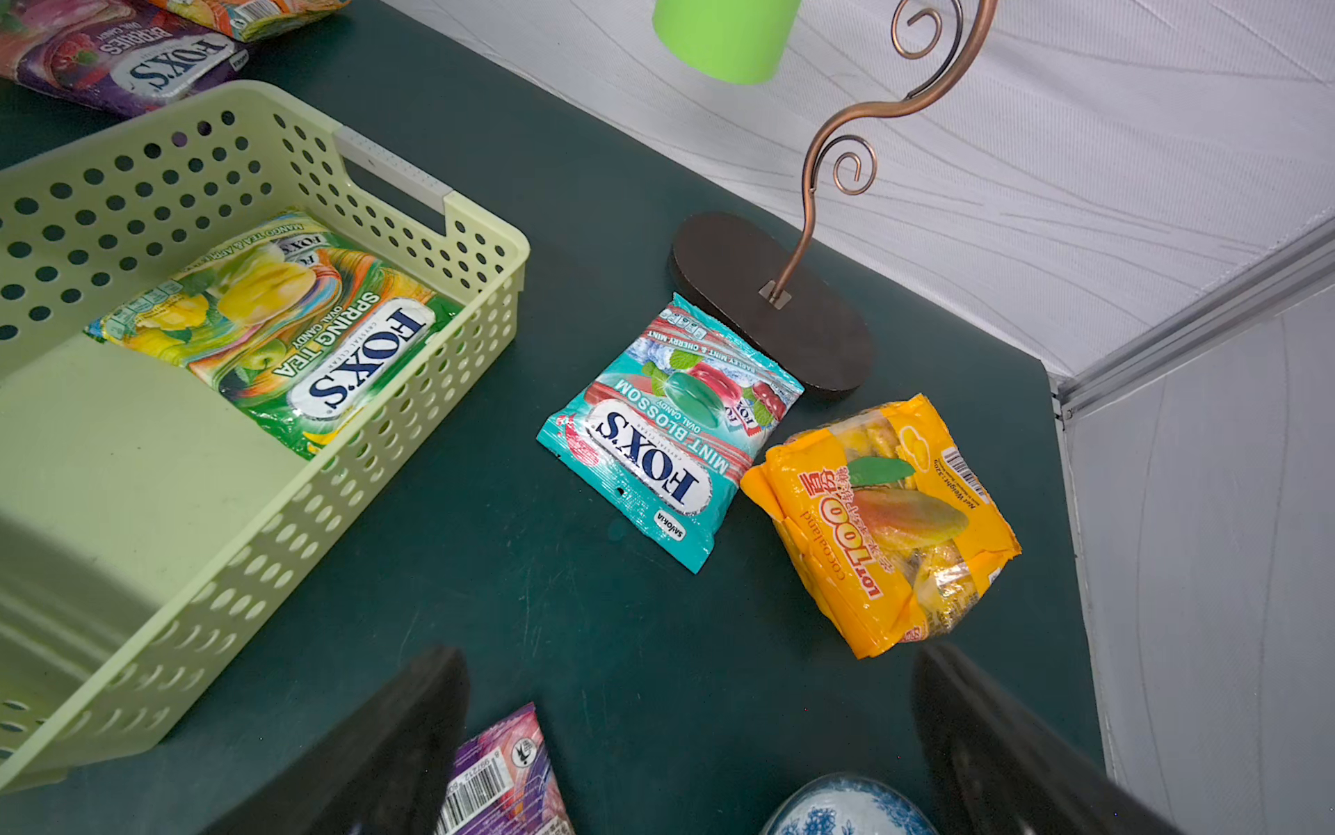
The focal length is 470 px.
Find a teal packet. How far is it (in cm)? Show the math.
Pixel: (665, 430)
Edges: (608, 366), (742, 474)
Size in the image = √((742 − 608)² + (474 − 366)²) = 172 px
Physical size ≈ 12.6 cm
Distance from the camera = focal length × physical size / size in the image = 470 × 12.6 / 172 = 34.4 cm
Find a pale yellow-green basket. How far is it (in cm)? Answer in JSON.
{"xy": [169, 520], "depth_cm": 24.3}
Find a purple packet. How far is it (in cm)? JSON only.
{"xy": [503, 795], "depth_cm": 22.2}
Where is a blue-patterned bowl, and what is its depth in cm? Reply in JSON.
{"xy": [841, 804], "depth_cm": 24.3}
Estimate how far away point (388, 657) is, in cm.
24.8
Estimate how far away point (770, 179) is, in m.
0.524
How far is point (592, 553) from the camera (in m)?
0.306
